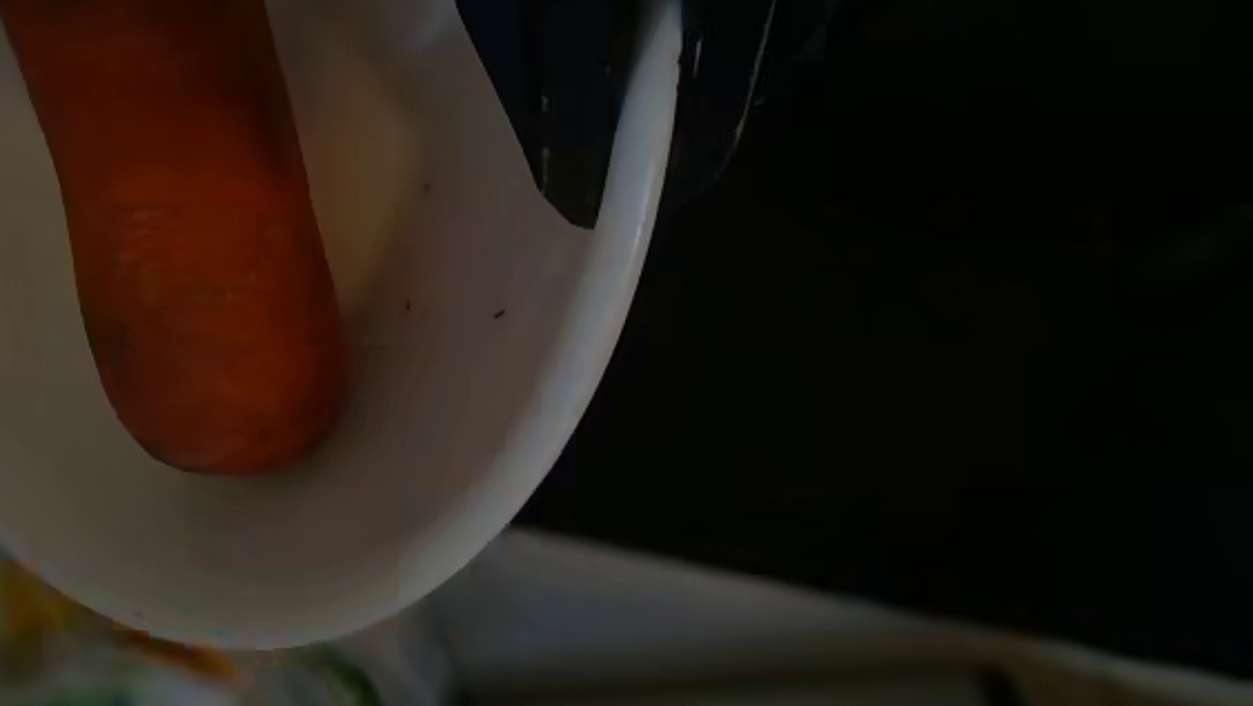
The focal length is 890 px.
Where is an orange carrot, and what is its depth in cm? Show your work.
Pixel: (163, 110)
Edges: (44, 139), (282, 71)
Span in pixels = sqrt((282 - 44)^2 + (139 - 71)^2) = 248 px
True span ≈ 2.9 cm
Distance from the camera = focal length * true span / span in pixels = 890 * 2.9 / 248 = 10.4 cm
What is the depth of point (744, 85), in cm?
7.0
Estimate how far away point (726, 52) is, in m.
0.069
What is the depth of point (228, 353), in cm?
10.7
